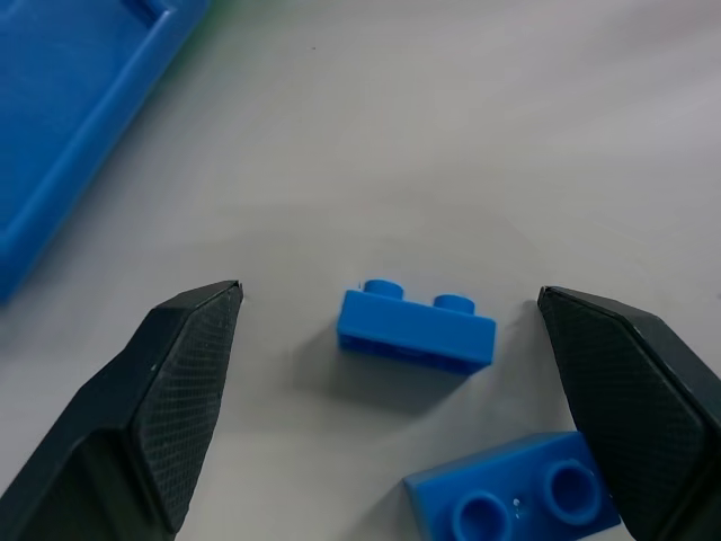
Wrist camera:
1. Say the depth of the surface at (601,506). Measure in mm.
75 millimetres
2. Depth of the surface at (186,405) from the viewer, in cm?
7.0 centimetres
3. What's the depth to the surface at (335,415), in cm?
9.7 centimetres
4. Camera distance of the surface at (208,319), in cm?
8.0 centimetres
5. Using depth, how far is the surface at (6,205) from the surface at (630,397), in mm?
120 millimetres
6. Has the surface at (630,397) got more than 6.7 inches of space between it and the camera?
No
